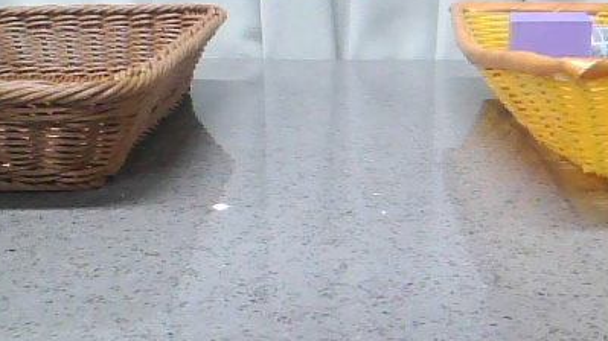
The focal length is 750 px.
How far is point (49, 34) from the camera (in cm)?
66.9
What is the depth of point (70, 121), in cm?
37.2
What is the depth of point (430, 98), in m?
0.869
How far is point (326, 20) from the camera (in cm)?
82.2
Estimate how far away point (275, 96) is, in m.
0.851
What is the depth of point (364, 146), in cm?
86.7
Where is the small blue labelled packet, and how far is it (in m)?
(604, 41), 0.640 m
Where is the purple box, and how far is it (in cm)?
(553, 32), 56.8 cm
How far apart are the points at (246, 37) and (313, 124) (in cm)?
11.9
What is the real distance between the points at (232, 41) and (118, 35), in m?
0.188
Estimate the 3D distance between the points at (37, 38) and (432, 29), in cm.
41.1
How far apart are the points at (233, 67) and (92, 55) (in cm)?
20.4
